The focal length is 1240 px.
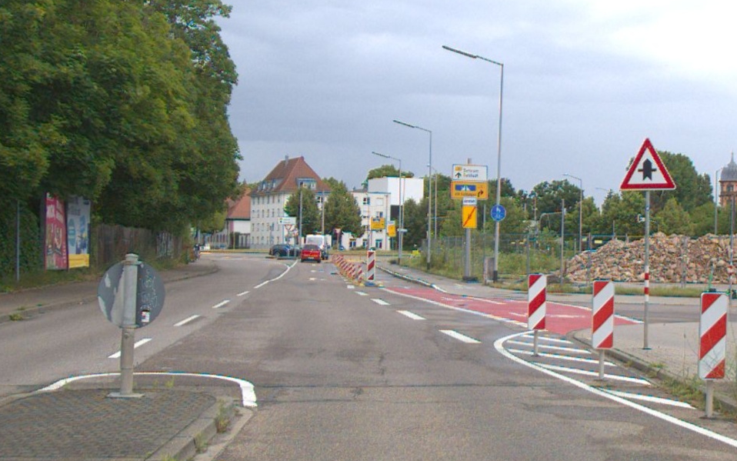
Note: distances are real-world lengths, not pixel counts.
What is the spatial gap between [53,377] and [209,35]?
49.8m

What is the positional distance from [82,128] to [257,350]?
49.8 feet

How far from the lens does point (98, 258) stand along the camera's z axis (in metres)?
48.2

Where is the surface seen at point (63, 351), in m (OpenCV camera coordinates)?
(-4.24, 1.61, 17.71)

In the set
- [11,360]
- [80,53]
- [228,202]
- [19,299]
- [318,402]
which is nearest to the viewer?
[318,402]

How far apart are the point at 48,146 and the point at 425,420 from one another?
1960 centimetres

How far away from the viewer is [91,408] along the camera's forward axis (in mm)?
10423

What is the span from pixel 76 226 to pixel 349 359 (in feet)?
96.1

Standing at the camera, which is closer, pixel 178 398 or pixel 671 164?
pixel 178 398

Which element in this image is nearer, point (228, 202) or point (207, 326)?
point (207, 326)

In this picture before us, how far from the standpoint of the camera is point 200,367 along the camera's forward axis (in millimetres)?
15443

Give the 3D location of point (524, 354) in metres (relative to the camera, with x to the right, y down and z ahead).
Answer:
(2.21, 1.67, 17.51)

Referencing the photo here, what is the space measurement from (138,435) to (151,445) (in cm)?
47

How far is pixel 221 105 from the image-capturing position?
62747 mm

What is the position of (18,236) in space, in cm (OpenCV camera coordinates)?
(-975, 16, 3555)

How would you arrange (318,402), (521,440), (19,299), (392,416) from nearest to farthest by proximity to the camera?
(521,440), (392,416), (318,402), (19,299)

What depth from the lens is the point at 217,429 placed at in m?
9.95

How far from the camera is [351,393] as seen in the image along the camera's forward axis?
13002 millimetres

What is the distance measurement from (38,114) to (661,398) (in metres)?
21.9

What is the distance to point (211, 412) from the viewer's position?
10613mm

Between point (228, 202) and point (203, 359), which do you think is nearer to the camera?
point (203, 359)

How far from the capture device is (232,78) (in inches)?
2584

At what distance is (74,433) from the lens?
29.8ft
